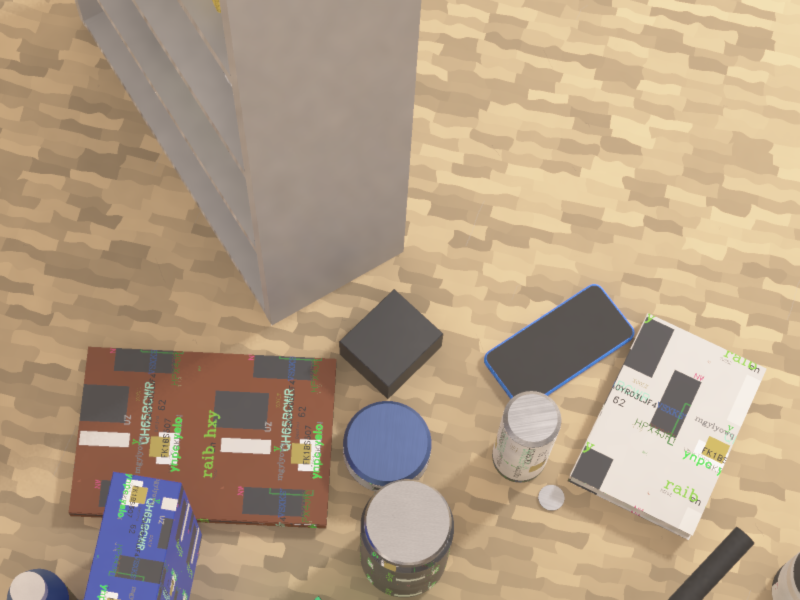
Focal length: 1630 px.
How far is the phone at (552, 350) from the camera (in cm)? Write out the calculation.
Physical span ~ 14.6 cm
Edge pixels: (500, 385), (617, 307)
Apparent span = sqrt((617 - 500)**2 + (385 - 307)**2) = 141 px
Depth = focal length * physical span / apparent span = 1630 * 14.6 / 141 = 168.8 cm
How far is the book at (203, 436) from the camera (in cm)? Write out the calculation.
Physical span ~ 24.6 cm
Edge pixels: (78, 431), (331, 443)
Apparent span = sqrt((331 - 78)**2 + (443 - 431)**2) = 253 px
Depth = focal length * physical span / apparent span = 1630 * 24.6 / 253 = 158.5 cm
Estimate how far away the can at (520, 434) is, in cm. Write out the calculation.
Physical span ~ 5.0 cm
Edge pixels: (499, 429), (553, 444)
Apparent span = sqrt((553 - 499)**2 + (444 - 429)**2) = 56 px
Depth = focal length * physical span / apparent span = 1630 * 5.0 / 56 = 145.5 cm
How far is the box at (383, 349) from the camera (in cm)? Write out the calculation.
Physical span ~ 8.2 cm
Edge pixels: (360, 373), (420, 314)
Apparent span = sqrt((420 - 360)**2 + (373 - 314)**2) = 84 px
Depth = focal length * physical span / apparent span = 1630 * 8.2 / 84 = 159.1 cm
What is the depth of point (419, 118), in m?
1.728
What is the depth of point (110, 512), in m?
1.364
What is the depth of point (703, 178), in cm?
171.1
